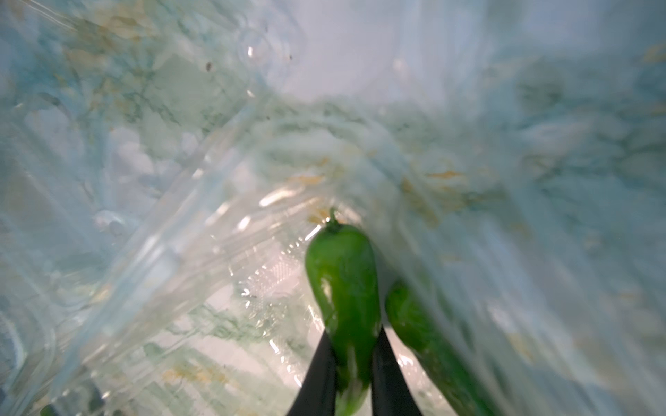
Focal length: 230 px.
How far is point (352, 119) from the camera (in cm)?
8.0
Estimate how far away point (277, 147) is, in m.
0.091
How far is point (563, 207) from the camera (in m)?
0.068
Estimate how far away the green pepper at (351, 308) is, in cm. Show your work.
Actual size ≈ 1.9 cm
Endpoints: (322, 315), (379, 303)
Apparent size = √((379 - 322)² + (315 - 303)²) = 58 px
Depth = focal length × actual size / apparent size = 230 × 1.9 / 58 = 7.5 cm
